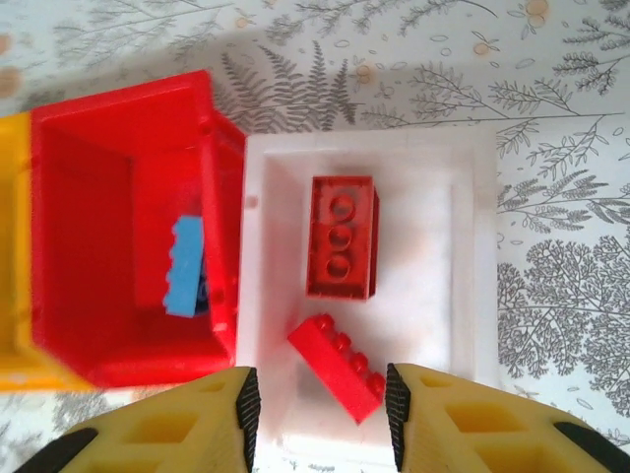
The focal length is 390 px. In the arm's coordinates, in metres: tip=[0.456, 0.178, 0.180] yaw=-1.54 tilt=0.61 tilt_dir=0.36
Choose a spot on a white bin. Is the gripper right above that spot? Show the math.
White bin: at (429, 315)
Where the gripper would land: (374, 323)
Gap right in the image ≈ 0.034 m
Gap up in the image ≈ 0.005 m
Image right, in the arm's axes = (cos(yaw), sin(yaw)) = (cos(-1.54), sin(-1.54)) = (0.031, -1.000)
Image up, in the arm's axes = (-sin(yaw), cos(yaw)) = (1.000, 0.031)
Move = gap right × image right + gap up × image up = 0.034 × (0.031, -1.000) + 0.005 × (1.000, 0.031) = (0.006, -0.034) m
Target = tip + move = (0.456, 0.178) + (0.006, -0.034) = (0.462, 0.144) m
Length of the move = √(0.006² + (-0.034)²) = 0.035 m
Lined up (within 0.02 m)? 0.035 ≥ 0.02, so no
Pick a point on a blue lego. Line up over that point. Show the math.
Blue lego: at (187, 296)
Where the gripper would land: (374, 323)
Gap right in the image ≈ -0.115 m
Gap up in the image ≈ 0.020 m
Image right, in the arm's axes = (cos(yaw), sin(yaw)) = (cos(-1.54), sin(-1.54)) = (0.031, -1.000)
Image up, in the arm's axes = (-sin(yaw), cos(yaw)) = (1.000, 0.031)
Move = gap right × image right + gap up × image up = -0.115 × (0.031, -1.000) + 0.020 × (1.000, 0.031) = (0.016, 0.116) m
Target = tip + move = (0.456, 0.178) + (0.016, 0.116) = (0.472, 0.294) m
Length of the move = √(0.016² + 0.116²) = 0.117 m
Already lined up (within 0.02 m)? 0.117 ≥ 0.02, so no
